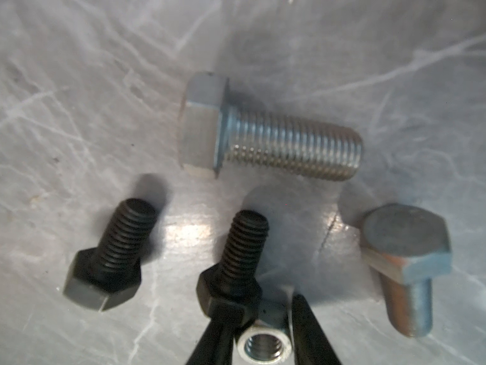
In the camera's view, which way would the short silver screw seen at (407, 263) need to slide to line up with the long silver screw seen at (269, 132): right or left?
left
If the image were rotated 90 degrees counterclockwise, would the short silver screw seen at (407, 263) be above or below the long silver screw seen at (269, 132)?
above
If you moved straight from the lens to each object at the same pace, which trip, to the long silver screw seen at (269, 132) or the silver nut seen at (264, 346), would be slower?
the silver nut
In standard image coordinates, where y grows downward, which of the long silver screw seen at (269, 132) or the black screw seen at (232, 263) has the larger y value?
the black screw
